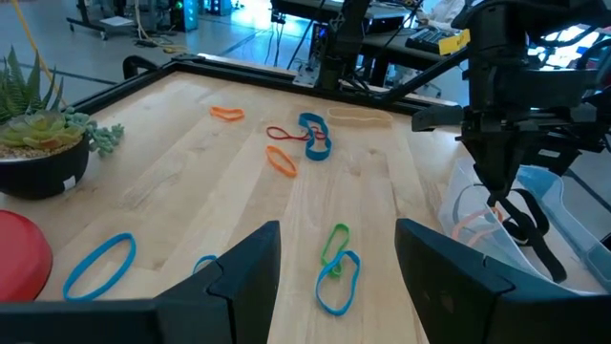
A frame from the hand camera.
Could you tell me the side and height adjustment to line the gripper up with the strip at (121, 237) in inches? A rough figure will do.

left by 7 in, then down by 4 in

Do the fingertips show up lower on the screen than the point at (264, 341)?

no

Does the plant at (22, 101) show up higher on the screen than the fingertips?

yes

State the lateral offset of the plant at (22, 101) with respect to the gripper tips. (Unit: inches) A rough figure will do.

left by 12 in

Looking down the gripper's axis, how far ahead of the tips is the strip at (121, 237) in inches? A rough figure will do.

6 in

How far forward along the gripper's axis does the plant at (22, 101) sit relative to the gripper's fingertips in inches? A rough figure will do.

9 in

